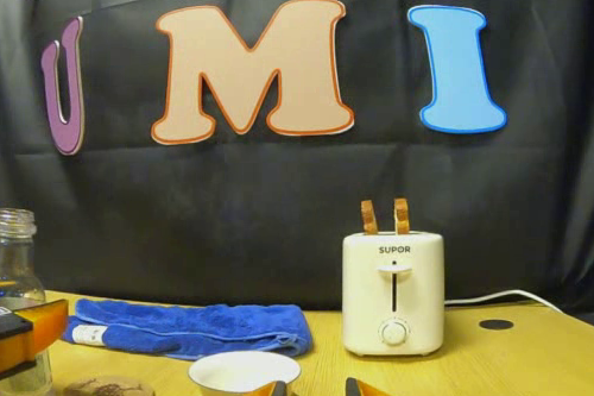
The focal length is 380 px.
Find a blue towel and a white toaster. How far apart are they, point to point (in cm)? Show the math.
Blue towel: at (169, 331), depth ≈ 48.5 cm
White toaster: at (391, 262), depth ≈ 44.2 cm
Offset in the image plane ≈ 32.3 cm
Depth offset = 48.5 - 44.2 = 4.3 cm
Straight-line distance = √(offset in the image plane² + depth offset²) = √(32.3² + 4.3²) = 32.6 cm
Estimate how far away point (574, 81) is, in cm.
60.5
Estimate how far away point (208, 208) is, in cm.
69.9
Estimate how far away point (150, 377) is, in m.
0.370
